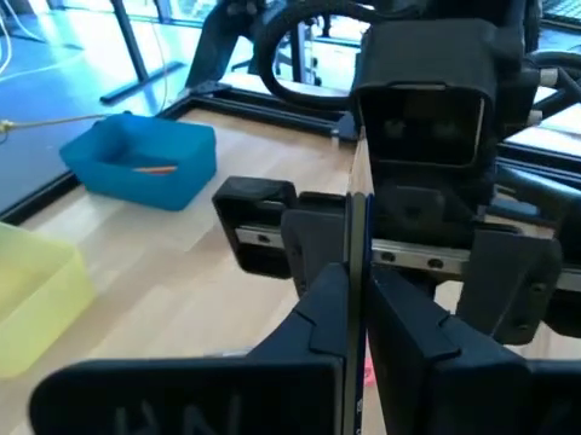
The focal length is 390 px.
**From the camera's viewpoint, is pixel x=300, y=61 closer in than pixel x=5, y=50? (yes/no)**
Yes

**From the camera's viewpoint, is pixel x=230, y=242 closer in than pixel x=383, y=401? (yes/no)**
No

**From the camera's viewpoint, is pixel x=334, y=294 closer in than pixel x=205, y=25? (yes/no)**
Yes

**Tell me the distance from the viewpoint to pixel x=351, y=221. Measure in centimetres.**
9.6

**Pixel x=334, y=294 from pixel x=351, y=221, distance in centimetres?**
2.0

